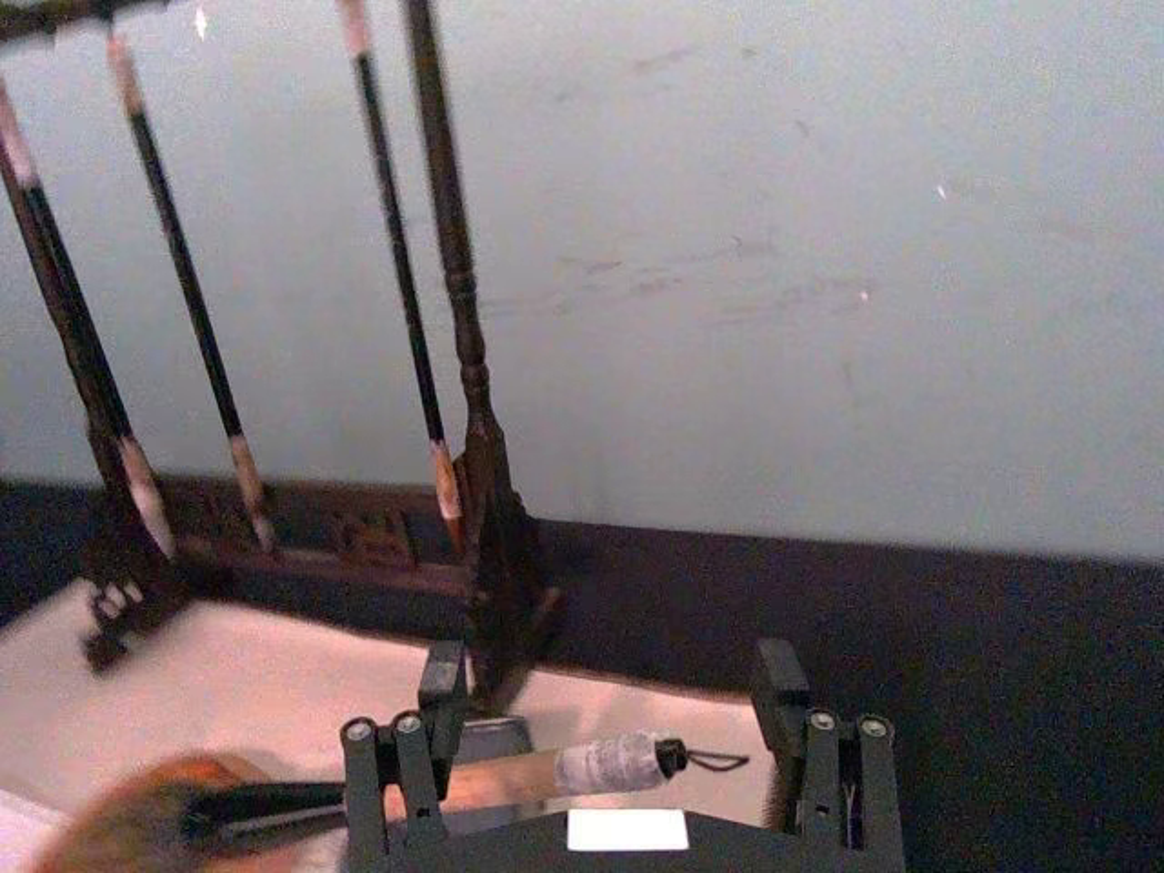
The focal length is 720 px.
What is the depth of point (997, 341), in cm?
37.8
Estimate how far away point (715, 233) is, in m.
0.41
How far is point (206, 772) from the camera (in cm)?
31.1
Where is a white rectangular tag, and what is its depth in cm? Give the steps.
Pixel: (652, 826)
Edges: (568, 830), (686, 830)
Size in pixels = 686 − 568 = 118 px
Physical size ≈ 1.6 cm
Distance = focal length × physical size ÷ size in pixels = 720 × 1.6 ÷ 118 = 9.8 cm
